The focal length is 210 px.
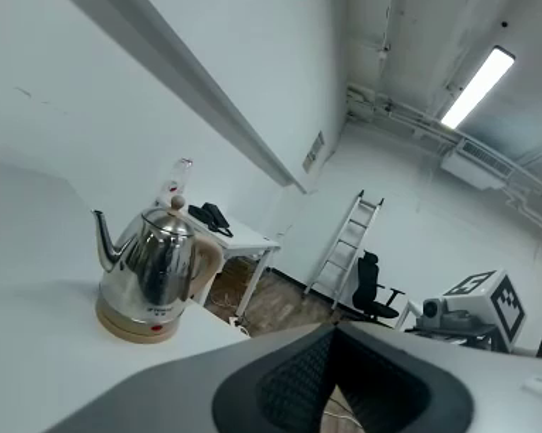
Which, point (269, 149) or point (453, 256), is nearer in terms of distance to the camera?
point (269, 149)

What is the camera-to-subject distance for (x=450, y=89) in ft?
5.384

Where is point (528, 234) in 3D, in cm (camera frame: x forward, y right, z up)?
(201.8, 447.3, -28.6)

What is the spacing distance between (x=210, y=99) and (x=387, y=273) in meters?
3.105

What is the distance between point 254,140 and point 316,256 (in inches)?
81.88

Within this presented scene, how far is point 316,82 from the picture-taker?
1.899m

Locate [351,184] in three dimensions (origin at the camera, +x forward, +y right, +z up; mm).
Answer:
(3241, 1269, 528)

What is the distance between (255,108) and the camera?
1433mm

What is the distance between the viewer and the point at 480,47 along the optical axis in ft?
3.409

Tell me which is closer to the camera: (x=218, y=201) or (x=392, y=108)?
(x=218, y=201)

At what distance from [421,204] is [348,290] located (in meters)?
1.829

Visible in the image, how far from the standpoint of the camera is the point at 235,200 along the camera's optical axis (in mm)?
2109

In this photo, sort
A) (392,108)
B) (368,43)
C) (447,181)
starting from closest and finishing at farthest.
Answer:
1. (368,43)
2. (392,108)
3. (447,181)

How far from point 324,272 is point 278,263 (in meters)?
0.773

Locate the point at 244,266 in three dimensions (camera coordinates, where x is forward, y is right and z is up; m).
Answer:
(2.435, -0.311, -0.558)

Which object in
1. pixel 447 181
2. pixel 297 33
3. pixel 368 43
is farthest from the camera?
pixel 447 181

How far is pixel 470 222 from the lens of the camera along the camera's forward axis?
2.496 meters

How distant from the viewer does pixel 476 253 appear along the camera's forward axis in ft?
7.865

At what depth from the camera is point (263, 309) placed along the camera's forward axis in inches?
87.17

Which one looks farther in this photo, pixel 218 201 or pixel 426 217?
pixel 426 217

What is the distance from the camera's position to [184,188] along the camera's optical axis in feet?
4.903

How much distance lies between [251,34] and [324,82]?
1279 millimetres

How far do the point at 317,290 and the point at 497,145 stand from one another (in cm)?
358.5
